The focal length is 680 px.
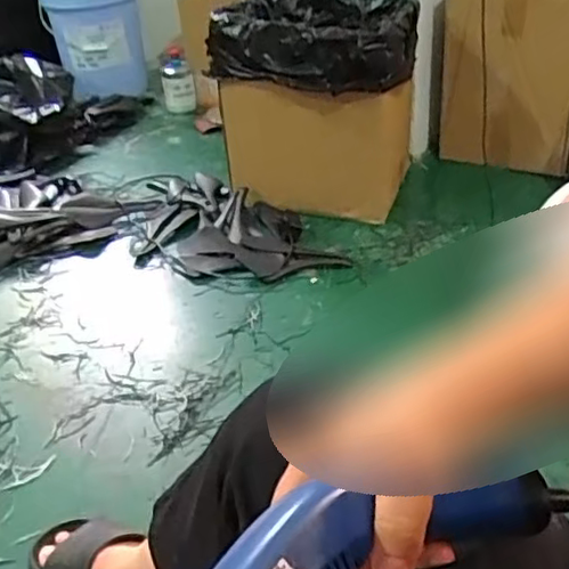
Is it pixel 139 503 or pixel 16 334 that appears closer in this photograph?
pixel 139 503

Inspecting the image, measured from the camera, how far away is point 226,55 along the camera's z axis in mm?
1345

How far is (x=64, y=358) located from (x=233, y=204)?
51.0 centimetres

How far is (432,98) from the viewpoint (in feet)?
5.305

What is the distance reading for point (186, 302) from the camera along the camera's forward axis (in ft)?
4.175

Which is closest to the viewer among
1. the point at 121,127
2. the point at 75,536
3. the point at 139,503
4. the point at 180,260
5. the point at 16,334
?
the point at 75,536

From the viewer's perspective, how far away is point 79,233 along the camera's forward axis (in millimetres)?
1452

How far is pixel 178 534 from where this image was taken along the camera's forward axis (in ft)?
1.928

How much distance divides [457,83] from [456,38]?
0.334ft

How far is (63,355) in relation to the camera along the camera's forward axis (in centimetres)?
118.3

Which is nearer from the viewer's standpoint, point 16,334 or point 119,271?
point 16,334

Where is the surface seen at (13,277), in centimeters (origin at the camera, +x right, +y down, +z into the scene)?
(-54.9, -1.4, 137.9)

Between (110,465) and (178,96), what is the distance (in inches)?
48.85

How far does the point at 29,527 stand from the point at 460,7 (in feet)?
4.351

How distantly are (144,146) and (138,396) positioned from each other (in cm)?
96.6

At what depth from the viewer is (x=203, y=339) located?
1.198 m

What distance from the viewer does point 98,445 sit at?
101.6 centimetres

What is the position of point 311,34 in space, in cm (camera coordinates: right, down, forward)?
(5.2, -47.4, 126.8)

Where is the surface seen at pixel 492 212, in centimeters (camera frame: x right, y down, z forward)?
(46.6, -16.2, 150.8)

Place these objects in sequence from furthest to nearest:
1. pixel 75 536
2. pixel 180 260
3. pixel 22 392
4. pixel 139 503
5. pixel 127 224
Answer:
1. pixel 127 224
2. pixel 180 260
3. pixel 22 392
4. pixel 139 503
5. pixel 75 536

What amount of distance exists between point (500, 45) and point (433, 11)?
0.192 m

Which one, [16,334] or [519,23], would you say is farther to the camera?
[519,23]

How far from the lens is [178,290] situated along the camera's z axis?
4.297ft
